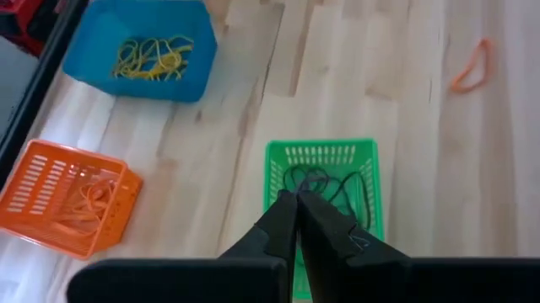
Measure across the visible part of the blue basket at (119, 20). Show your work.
True size ≈ 19.3 cm
Edges: (73, 39), (214, 53)
Size in pixels = √((214 − 73)² + (53 − 39)²) = 142 px
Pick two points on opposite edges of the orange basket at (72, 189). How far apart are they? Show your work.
True size ≈ 15.2 cm
Edges: (11, 177), (127, 219)
Size in pixels = √((127 − 11)² + (219 − 177)²) = 123 px
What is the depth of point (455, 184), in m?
0.30
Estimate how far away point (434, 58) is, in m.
0.35
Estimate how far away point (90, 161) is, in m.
0.35
